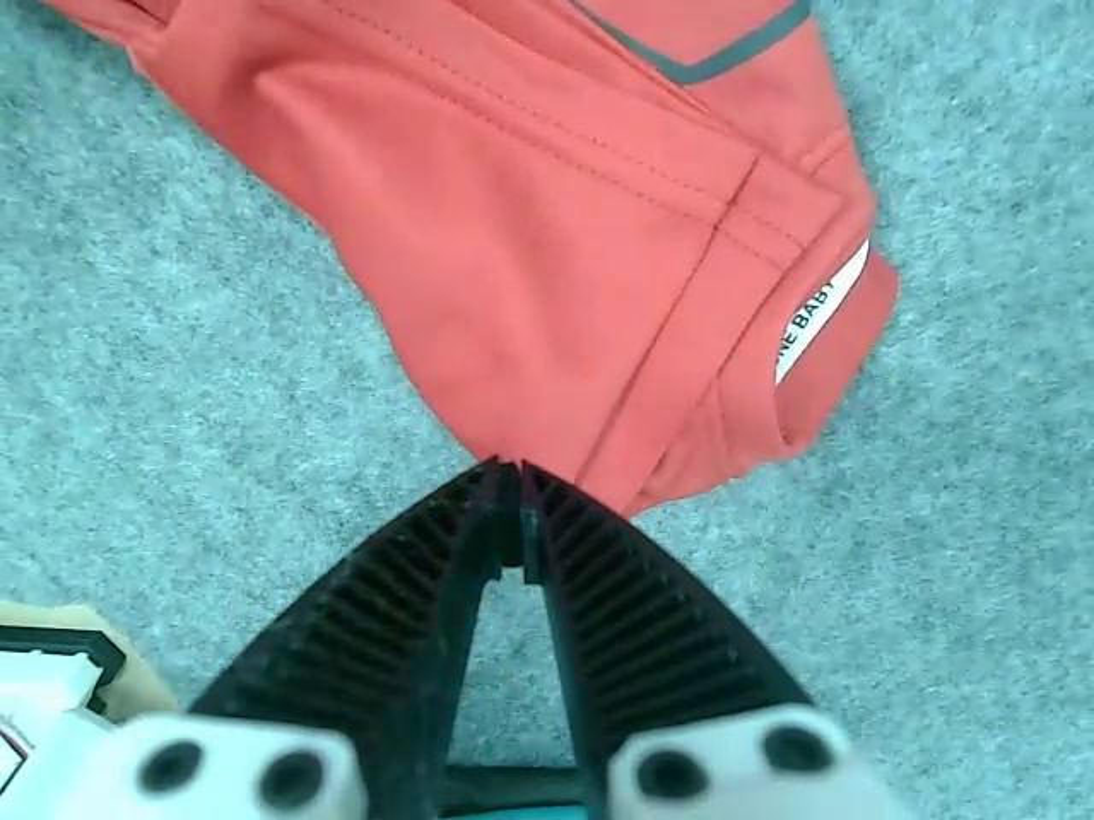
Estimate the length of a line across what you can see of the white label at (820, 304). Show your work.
Actual span ≈ 3.5 cm
Edge pixels: (776, 363), (869, 241)
Span in the image = √((869 − 776)² + (363 − 241)²) = 153 px
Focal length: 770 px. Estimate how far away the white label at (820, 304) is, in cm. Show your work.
Distance = focal length × actual span / span in the image = 770 × 3.5 / 153 = 17.6 cm
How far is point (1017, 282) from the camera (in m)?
0.19
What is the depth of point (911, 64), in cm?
17.1
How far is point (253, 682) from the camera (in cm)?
8.7
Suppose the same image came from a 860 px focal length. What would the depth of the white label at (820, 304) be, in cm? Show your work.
Distance = focal length × actual span / span in the image = 860 × 3.5 / 153 = 19.7 cm
